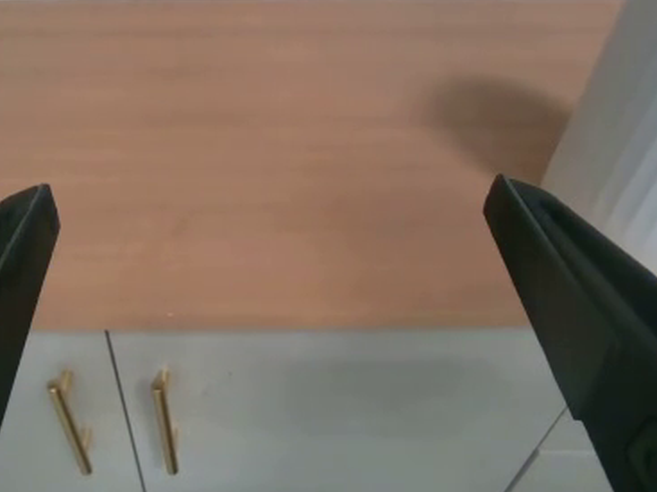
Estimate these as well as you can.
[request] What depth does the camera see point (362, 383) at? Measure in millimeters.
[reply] 473 millimeters
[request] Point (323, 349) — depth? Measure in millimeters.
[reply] 424 millimeters
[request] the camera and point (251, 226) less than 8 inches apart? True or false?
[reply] False
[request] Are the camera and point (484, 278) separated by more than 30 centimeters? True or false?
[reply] True
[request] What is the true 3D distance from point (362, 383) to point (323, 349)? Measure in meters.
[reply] 0.067 meters
